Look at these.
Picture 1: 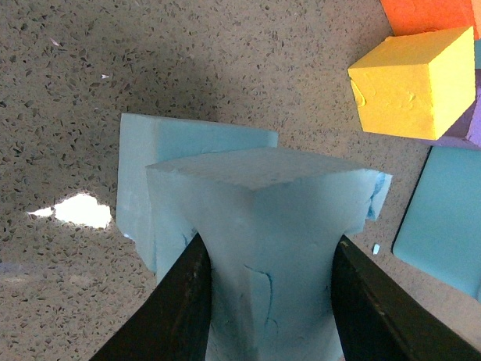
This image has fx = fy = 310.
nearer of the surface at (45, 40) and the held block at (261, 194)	The held block at (261, 194).
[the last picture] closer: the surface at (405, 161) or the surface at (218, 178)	The surface at (218, 178).
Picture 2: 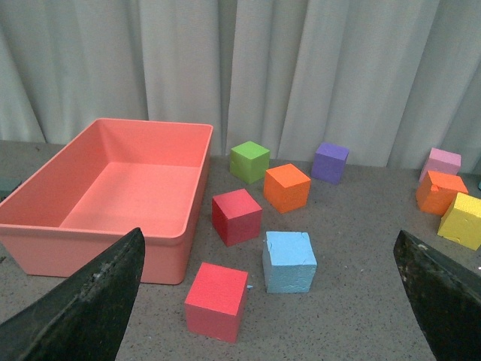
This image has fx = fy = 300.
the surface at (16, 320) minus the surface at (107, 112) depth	-616 mm.
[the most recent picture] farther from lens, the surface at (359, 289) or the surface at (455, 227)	The surface at (455, 227).
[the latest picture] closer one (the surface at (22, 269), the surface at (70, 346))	The surface at (70, 346).
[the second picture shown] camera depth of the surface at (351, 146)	702 mm.
